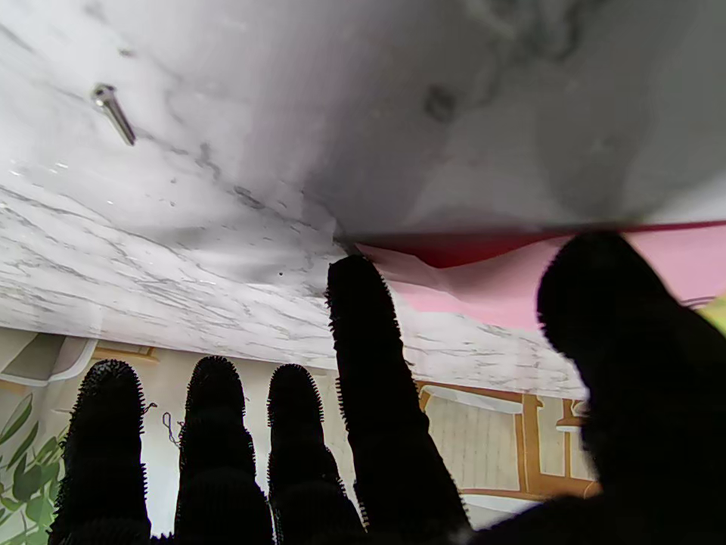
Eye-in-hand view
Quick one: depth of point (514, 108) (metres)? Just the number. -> 0.068
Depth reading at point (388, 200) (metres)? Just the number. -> 0.099
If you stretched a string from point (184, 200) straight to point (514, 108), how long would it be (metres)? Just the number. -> 0.083
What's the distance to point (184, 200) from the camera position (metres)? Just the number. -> 0.108
